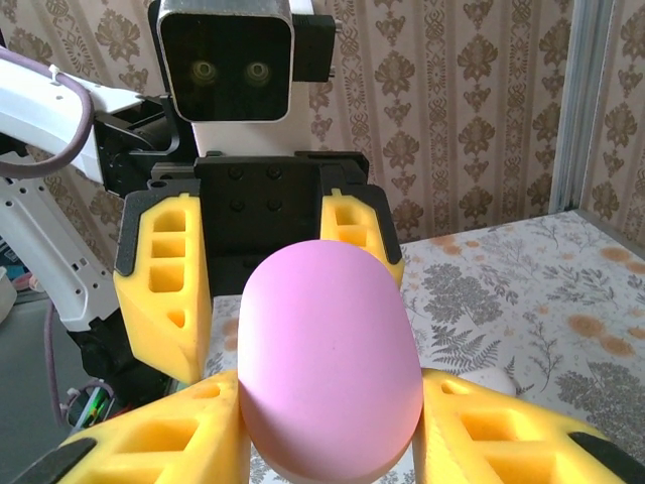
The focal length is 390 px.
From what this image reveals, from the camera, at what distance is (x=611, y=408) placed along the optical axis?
404 mm

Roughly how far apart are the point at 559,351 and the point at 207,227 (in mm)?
475

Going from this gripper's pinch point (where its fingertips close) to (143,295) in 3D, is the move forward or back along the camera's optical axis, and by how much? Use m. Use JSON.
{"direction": "forward", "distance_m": 0.023}

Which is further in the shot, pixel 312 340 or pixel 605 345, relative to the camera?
pixel 605 345

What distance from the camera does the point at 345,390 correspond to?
79mm

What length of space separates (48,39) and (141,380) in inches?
21.20

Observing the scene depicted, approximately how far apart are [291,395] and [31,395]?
676mm

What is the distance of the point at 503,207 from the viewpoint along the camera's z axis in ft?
2.645

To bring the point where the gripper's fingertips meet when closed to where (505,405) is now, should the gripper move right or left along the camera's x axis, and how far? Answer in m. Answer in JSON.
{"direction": "right", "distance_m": 0.032}

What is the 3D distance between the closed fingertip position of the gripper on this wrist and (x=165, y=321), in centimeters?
5.3

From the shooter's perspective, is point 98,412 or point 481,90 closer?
point 98,412

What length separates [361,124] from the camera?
70.5 cm

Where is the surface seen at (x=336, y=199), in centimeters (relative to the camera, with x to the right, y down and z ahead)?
(0.4, -1.6, 15.2)

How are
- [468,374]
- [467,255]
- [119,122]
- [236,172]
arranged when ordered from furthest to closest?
[467,255] → [468,374] → [119,122] → [236,172]

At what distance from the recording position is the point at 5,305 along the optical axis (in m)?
0.755

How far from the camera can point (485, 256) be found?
665 millimetres

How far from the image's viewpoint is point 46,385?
58.2cm

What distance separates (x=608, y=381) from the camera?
430mm

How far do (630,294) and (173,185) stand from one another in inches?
24.33

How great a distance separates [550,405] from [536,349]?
0.081m

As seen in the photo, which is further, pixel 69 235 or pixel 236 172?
pixel 69 235

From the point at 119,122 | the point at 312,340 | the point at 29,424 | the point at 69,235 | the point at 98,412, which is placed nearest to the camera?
the point at 312,340

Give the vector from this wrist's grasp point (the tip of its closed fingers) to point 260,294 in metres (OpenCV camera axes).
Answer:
(-0.017, -0.023, 0.002)

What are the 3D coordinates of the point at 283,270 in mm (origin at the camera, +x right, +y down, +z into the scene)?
(-10, 7, 99)

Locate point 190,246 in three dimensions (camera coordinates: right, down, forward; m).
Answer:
(-0.044, 0.002, 0.130)

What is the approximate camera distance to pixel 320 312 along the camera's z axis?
0.090 metres

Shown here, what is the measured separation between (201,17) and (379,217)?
0.087m
